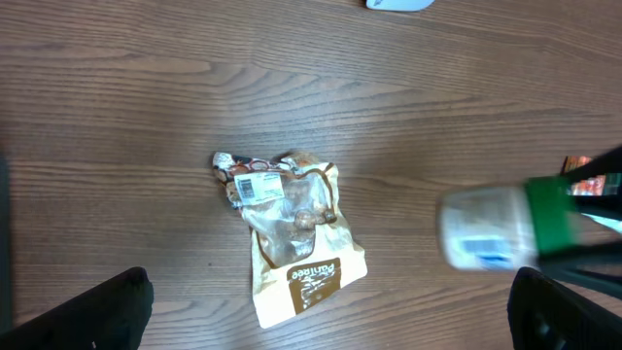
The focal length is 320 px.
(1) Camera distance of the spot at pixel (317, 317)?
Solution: approx. 42.3 cm
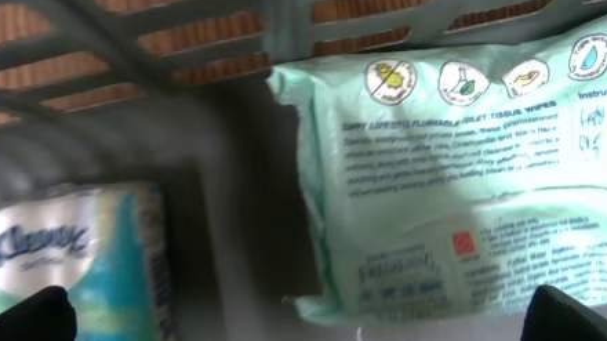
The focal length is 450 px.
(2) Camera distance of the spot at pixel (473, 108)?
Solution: approx. 11.4 cm
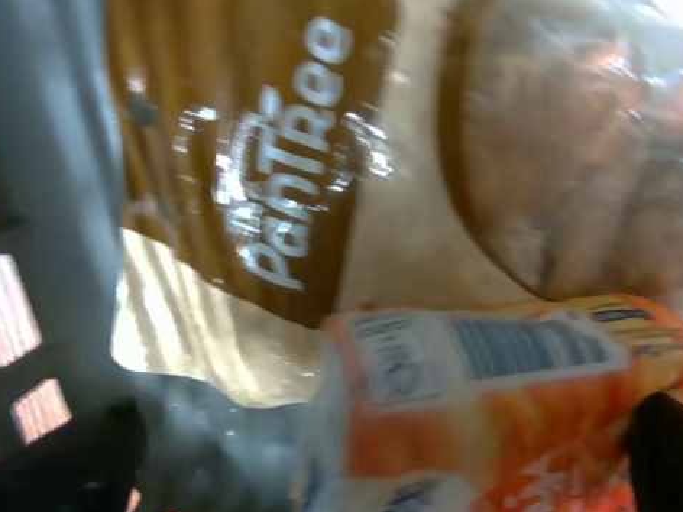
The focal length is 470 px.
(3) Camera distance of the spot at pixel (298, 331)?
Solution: approx. 11.1 cm
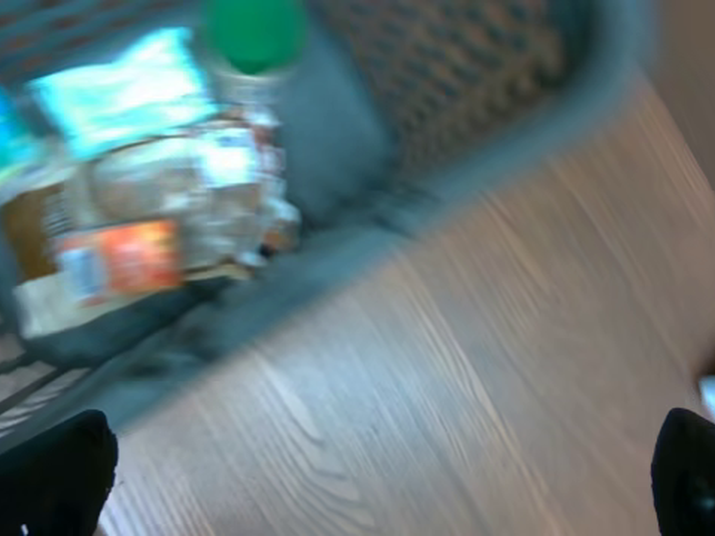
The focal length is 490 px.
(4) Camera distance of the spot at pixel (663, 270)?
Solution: approx. 55.5 cm
